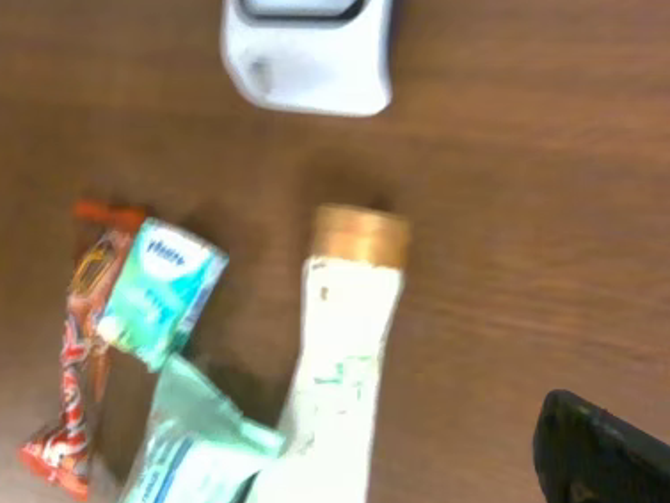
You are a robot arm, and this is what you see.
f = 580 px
Operator: State whether the tube appears left or right of the gripper.
Robot: Right
Operator: if the hand moves 16 centimetres straight ahead, does it still fall short of the tube
Robot: No
Operator: Given the wrist camera frame, should the end effector be moved up or down to point directly at the tube?
Robot: Down
